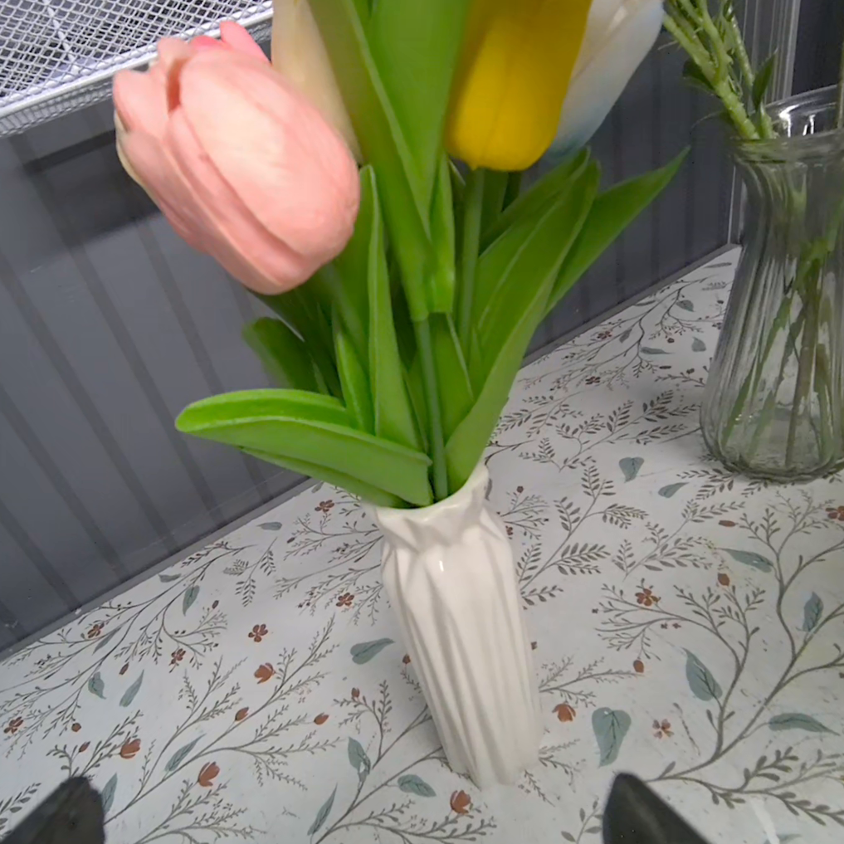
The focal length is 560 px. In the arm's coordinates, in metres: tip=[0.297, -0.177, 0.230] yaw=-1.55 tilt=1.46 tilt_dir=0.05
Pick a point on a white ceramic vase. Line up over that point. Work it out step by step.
White ceramic vase: pixel (449, 574)
Where the gripper would land: below the image
Offset right in the image ≈ 0.021 m
Offset up in the image ≈ 0.118 m
Image right, in the arm's axes = (cos(yaw), sin(yaw)) = (cos(-1.55), sin(-1.55)) = (0.021, -1.000)
Image up, in the arm's axes = (-sin(yaw), cos(yaw)) = (1.000, 0.021)
Move = offset right * image right + offset up * image up = 0.021 * (0.021, -1.000) + 0.118 * (1.000, 0.021) = (0.118, -0.019) m
Goal = tip + move = (0.297, -0.177) + (0.118, -0.019) = (0.415, -0.196) m
Length of the move = sqrt(0.118^2 + (-0.019)^2) = 0.120 m
Already lined up (within 0.02 m)? 0.120 >= 0.02, so no
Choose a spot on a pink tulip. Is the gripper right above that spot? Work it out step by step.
Pink tulip: pixel (233, 152)
Where the gripper would land: below the image
Offset right in the image ≈ 0.008 m
Offset up in the image ≈ 0.063 m
Image right, in the arm's axes = (cos(yaw), sin(yaw)) = (cos(-1.55), sin(-1.55)) = (0.021, -1.000)
Image up, in the arm's axes = (-sin(yaw), cos(yaw)) = (1.000, 0.021)
Move = offset right * image right + offset up * image up = 0.008 * (0.021, -1.000) + 0.063 * (1.000, 0.021) = (0.063, -0.007) m
Goal = tip + move = (0.297, -0.177) + (0.063, -0.007) = (0.360, -0.184) m
Length of the move = sqrt(0.063^2 + (-0.007)^2) = 0.063 m
Lined up (within 0.02 m)? 0.063 >= 0.02, so no
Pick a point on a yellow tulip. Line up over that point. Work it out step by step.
Yellow tulip: pixel (526, 69)
Where the gripper would land: below the image
Offset right in the image ≈ 0.070 m
Offset up in the image ≈ 0.104 m
Image right, in the arm's axes = (cos(yaw), sin(yaw)) = (cos(-1.55), sin(-1.55)) = (0.021, -1.000)
Image up, in the arm's axes = (-sin(yaw), cos(yaw)) = (1.000, 0.021)
Move = offset right * image right + offset up * image up = 0.070 * (0.021, -1.000) + 0.104 * (1.000, 0.021) = (0.105, -0.068) m
Goal = tip + move = (0.297, -0.177) + (0.105, -0.068) = (0.402, -0.245) m
Length of the move = sqrt(0.105^2 + (-0.068)^2) = 0.125 m
Already lined up (within 0.02 m)? 0.125 >= 0.02, so no
